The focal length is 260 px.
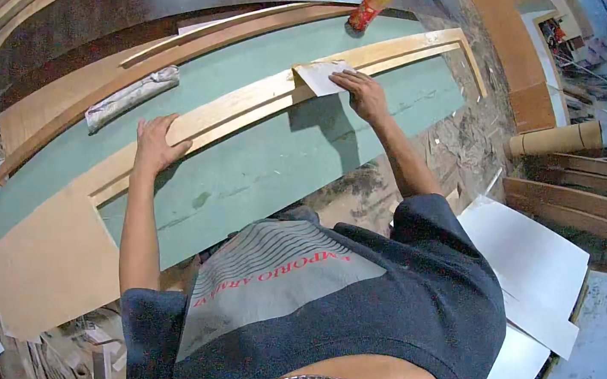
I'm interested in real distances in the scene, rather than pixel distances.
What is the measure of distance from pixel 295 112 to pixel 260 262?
1.313 ft

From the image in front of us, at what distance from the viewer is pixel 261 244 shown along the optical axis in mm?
394

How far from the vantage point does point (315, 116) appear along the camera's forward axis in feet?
2.100

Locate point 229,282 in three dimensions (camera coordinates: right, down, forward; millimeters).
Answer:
(-94, 122, 320)

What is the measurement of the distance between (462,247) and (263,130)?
1.582ft

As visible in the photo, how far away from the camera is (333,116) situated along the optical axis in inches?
25.72

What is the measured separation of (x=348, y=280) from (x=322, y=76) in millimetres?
459

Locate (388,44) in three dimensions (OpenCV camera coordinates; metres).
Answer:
(0.263, -0.417, 0.657)

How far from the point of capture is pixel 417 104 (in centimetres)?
74.5

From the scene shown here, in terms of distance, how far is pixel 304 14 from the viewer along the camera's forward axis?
2.104ft

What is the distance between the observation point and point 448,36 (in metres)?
0.754

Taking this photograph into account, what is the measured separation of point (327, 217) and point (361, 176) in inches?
12.50

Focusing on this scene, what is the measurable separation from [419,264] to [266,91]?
46.4cm

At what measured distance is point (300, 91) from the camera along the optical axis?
592 millimetres

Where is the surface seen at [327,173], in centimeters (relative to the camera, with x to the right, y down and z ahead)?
(6.0, -3.8, 65.3)

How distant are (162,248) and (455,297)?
1.879 ft

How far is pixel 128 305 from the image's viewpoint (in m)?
0.279

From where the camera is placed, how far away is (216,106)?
51.0 cm
